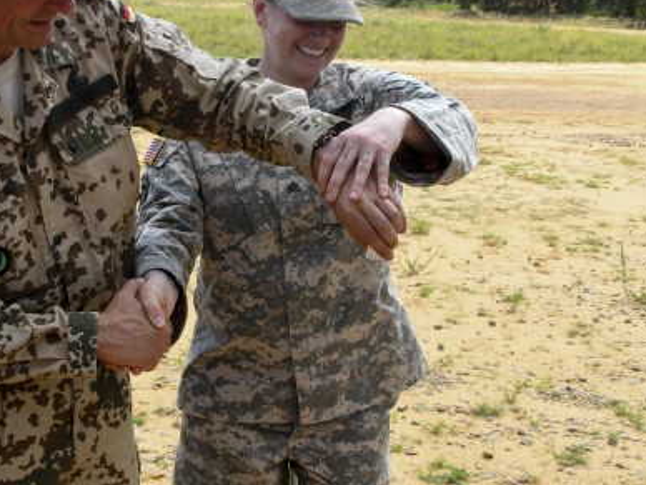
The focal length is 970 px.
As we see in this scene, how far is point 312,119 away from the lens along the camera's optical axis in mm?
2031

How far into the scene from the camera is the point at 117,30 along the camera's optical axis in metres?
2.06

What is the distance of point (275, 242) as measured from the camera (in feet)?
7.84

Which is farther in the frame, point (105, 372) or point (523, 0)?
point (523, 0)

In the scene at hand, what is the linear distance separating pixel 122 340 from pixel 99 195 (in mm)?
338

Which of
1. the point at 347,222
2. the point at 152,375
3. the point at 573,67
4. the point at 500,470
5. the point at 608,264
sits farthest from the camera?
the point at 573,67

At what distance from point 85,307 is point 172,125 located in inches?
17.5

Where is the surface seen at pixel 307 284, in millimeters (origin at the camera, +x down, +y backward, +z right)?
(102, -2386, -39)

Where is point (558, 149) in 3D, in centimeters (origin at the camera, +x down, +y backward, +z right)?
(-112, -1166, 283)

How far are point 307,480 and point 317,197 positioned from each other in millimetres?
721

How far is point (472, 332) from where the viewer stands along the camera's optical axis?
232 inches

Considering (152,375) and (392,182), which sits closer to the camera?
(392,182)

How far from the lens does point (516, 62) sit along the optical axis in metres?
25.9

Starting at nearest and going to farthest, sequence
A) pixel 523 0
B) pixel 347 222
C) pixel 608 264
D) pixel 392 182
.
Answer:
pixel 347 222, pixel 392 182, pixel 608 264, pixel 523 0

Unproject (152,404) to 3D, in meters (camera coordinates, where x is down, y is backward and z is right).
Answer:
(0.81, -4.91, -0.86)

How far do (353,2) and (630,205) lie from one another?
6897 millimetres

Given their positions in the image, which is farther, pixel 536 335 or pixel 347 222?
pixel 536 335

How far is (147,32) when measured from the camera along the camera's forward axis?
2.10m

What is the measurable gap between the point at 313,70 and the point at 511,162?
856 centimetres

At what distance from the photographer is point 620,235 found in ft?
25.7

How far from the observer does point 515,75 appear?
21650 mm

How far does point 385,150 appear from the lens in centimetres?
195

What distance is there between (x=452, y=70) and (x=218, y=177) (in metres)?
20.6
